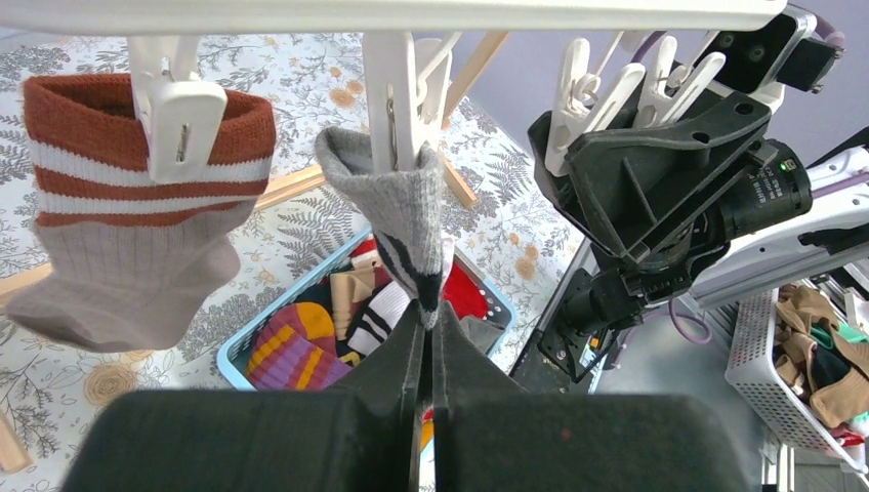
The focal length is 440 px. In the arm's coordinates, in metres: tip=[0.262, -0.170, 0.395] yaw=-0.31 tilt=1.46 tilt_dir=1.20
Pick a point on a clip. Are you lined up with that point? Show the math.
Clip: at (577, 120)
Where the gripper would land if lowered straight down: (263, 454)
Offset right in the picture ≈ 0.047 m
Offset up in the picture ≈ 0.078 m
Picture right, in the arm's axes = (cos(yaw), sin(yaw)) = (cos(-0.31), sin(-0.31)) = (0.952, -0.305)
Picture up, in the arm's axes = (-sin(yaw), cos(yaw)) = (0.305, 0.952)
Move = offset right * picture right + offset up * picture up = 0.047 * (0.952, -0.305) + 0.078 * (0.305, 0.952) = (0.069, 0.060) m
Target = tip + move = (0.262, -0.170) + (0.069, 0.060) = (0.331, -0.110) m
Length of the move = sqrt(0.069^2 + 0.060^2) = 0.091 m
Lined up (within 0.02 m)? 0.091 >= 0.02, so no
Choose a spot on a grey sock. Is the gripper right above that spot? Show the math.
Grey sock: at (481, 330)
Where the gripper would land if lowered straight down: (263, 454)
Offset right in the picture ≈ 0.180 m
Offset up in the picture ≈ 0.117 m
Picture right, in the arm's axes = (cos(yaw), sin(yaw)) = (cos(-0.31), sin(-0.31)) = (0.952, -0.305)
Picture up, in the arm's axes = (-sin(yaw), cos(yaw)) = (0.305, 0.952)
Move = offset right * picture right + offset up * picture up = 0.180 * (0.952, -0.305) + 0.117 * (0.305, 0.952) = (0.207, 0.056) m
Target = tip + move = (0.262, -0.170) + (0.207, 0.056) = (0.469, -0.114) m
Length of the move = sqrt(0.207^2 + 0.056^2) = 0.214 m
Lined up (within 0.02 m)? 0.214 >= 0.02, so no
